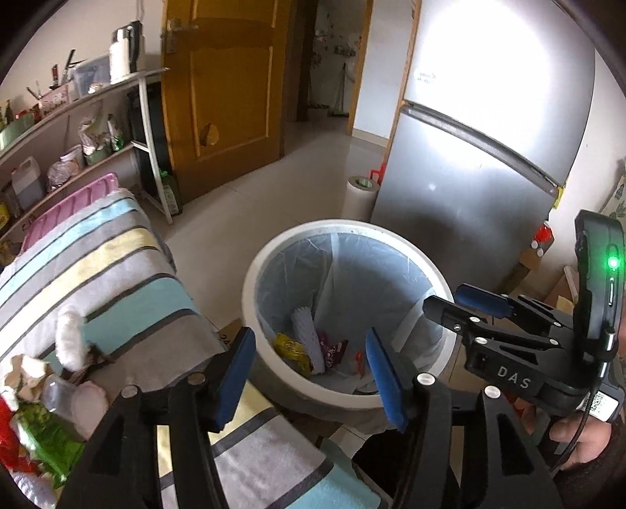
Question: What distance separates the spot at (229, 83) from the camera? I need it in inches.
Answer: About 35.0 inches

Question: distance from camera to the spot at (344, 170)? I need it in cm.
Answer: About 156.3 centimeters

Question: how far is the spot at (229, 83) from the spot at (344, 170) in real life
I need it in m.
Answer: About 0.967 meters

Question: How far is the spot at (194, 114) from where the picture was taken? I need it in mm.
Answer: About 862 millimeters

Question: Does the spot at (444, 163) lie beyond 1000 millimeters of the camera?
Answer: No

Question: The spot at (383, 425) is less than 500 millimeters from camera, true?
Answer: Yes

